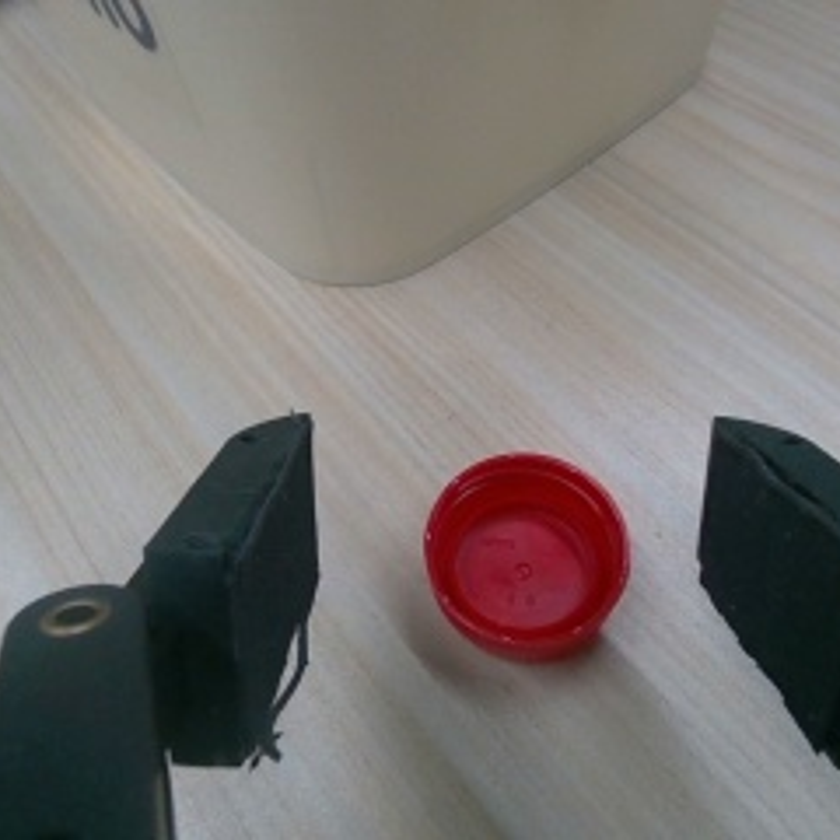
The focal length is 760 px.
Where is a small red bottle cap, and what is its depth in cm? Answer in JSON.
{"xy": [523, 533], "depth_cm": 13.1}
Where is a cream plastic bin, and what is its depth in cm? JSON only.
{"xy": [365, 124], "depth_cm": 13.5}
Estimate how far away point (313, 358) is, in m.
0.159
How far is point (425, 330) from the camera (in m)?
0.162
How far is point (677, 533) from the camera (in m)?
0.134
